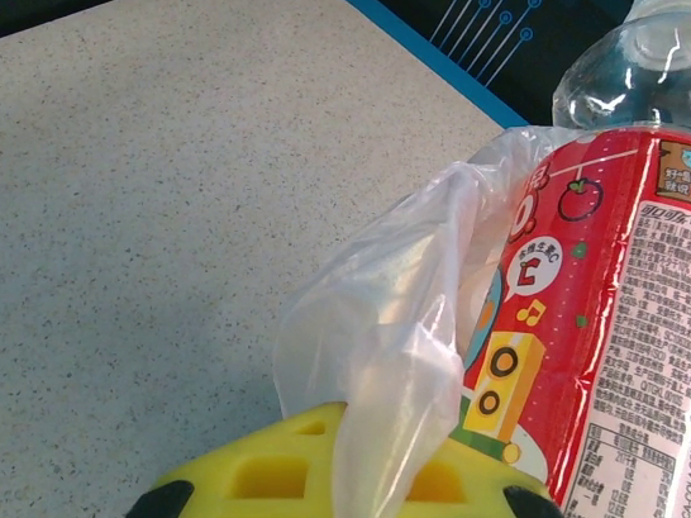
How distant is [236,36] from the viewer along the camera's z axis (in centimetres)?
59.0

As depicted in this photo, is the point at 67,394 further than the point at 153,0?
No

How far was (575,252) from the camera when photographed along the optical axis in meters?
0.116

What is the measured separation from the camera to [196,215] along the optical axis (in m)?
0.453

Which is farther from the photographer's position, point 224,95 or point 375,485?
point 224,95

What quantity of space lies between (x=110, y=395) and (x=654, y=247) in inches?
14.11

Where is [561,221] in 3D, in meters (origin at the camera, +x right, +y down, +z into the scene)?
(0.053, -0.009, 0.122)

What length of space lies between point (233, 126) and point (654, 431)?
49.2 cm

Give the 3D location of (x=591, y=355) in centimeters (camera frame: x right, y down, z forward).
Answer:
(5.1, 2.0, 10.3)

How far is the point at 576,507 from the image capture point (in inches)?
3.67

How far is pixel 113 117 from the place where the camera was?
1.545 feet

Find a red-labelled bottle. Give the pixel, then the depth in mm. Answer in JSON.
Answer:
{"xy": [619, 328], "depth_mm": 104}

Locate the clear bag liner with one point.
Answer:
[379,317]

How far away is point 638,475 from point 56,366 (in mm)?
371

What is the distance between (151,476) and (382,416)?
33.4cm

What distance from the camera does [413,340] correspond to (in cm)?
7.2

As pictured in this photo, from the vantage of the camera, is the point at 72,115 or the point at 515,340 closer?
the point at 515,340

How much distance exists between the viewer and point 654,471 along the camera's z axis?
9.4cm

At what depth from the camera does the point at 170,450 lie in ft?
1.159
